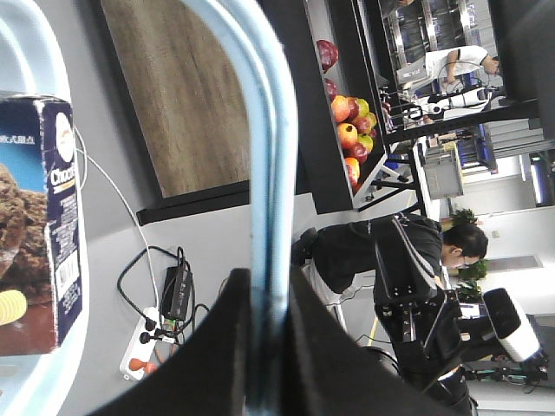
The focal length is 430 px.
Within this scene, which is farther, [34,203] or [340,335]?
[34,203]

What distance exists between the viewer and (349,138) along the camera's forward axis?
4.147ft

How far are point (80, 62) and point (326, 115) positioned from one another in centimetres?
80.0

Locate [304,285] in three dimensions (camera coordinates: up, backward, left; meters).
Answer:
(-0.023, -0.102, -0.009)

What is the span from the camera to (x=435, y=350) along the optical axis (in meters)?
0.391

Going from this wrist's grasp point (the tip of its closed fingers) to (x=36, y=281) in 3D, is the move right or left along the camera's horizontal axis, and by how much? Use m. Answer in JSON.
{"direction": "left", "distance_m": 0.105}

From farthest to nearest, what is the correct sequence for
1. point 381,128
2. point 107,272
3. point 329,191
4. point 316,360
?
point 381,128
point 107,272
point 329,191
point 316,360

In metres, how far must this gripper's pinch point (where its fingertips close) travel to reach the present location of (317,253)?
2.457

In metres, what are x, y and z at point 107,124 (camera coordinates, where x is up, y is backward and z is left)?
(0.214, -1.410, 0.520)

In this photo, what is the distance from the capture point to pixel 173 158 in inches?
54.30

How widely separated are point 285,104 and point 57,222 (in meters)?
0.154

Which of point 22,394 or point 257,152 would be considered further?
point 22,394

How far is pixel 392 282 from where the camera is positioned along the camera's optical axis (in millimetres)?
388

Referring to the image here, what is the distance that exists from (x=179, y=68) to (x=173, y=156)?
0.275 metres

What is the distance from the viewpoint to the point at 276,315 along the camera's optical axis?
98 millimetres

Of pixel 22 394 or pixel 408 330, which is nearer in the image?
pixel 22 394

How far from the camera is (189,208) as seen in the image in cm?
140.2

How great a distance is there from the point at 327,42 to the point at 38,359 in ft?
3.812

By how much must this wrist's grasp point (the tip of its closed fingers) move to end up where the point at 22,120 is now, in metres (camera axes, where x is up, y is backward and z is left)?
(0.059, -0.062, 0.103)

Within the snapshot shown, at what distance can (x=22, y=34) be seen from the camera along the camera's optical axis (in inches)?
7.99

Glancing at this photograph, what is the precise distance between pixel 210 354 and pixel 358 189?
1178 millimetres

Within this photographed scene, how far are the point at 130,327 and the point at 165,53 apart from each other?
859 mm

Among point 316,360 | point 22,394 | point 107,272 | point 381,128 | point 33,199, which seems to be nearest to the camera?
point 316,360

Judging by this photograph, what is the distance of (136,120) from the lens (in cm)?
143.0

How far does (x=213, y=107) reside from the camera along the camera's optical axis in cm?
127.8

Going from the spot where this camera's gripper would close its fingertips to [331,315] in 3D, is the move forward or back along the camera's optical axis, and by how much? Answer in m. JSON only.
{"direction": "back", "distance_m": 0.031}

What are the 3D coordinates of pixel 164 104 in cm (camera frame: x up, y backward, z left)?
(26.5, -133.7, 31.9)
